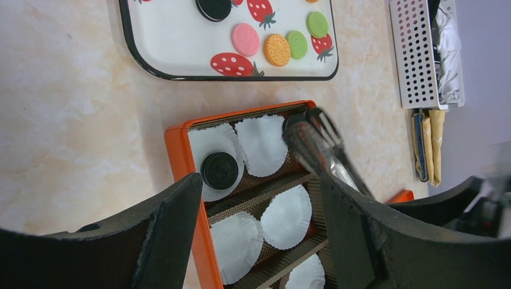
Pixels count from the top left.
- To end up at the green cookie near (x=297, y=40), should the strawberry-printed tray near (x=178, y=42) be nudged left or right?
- right
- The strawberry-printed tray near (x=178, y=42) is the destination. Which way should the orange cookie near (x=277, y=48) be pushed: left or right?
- left
